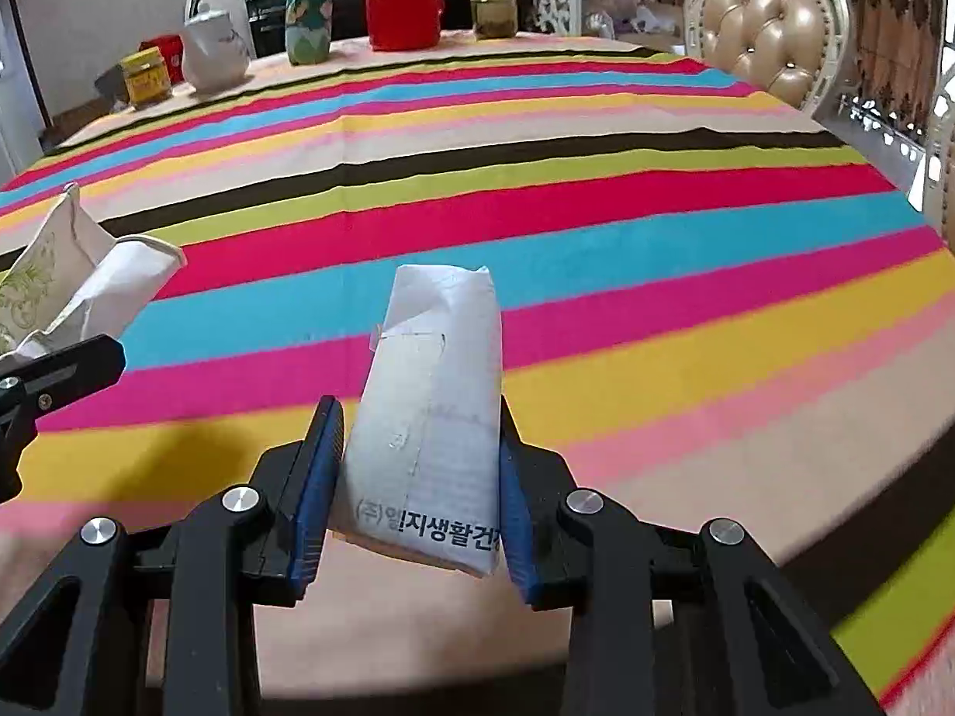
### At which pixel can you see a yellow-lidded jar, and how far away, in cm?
492,9, 78.6 cm

